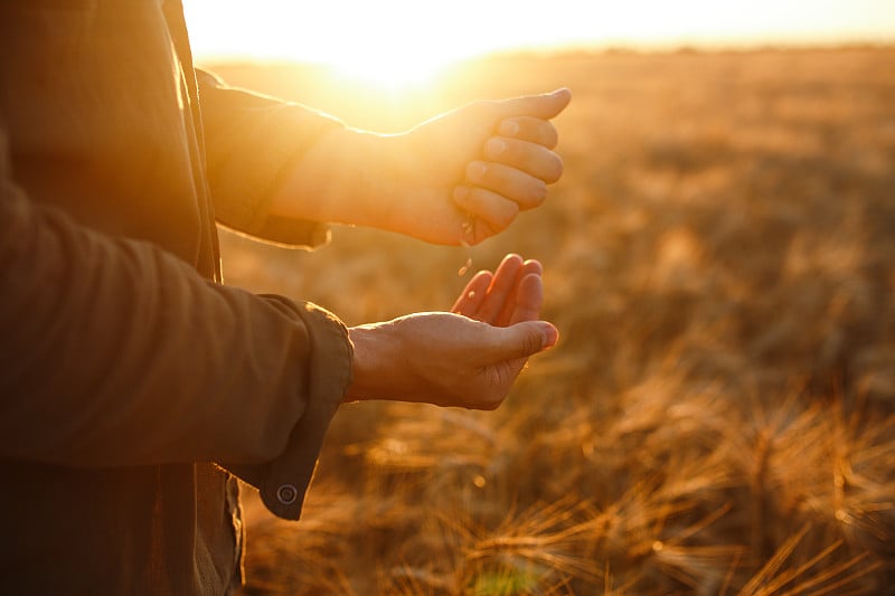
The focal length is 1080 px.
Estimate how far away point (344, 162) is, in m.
0.97
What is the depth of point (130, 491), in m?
0.76
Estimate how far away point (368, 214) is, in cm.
100.7
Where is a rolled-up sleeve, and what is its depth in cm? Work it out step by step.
Location: (256, 158)
Endpoints: (209, 73), (283, 243)
Apparent size = sqrt((283 - 209)**2 + (243 - 73)**2) = 185 px
Actual size ~ 16.3 cm
Distance from the camera = focal length * actual size / apparent size = 1080 * 16.3 / 185 = 95.2 cm
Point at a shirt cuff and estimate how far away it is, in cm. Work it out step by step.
Location: (311, 424)
Endpoints: (273, 511), (340, 321)
Apparent size = sqrt((340 - 273)**2 + (511 - 321)**2) = 201 px
Actual size ~ 13.8 cm
Distance from the camera = focal length * actual size / apparent size = 1080 * 13.8 / 201 = 74.1 cm
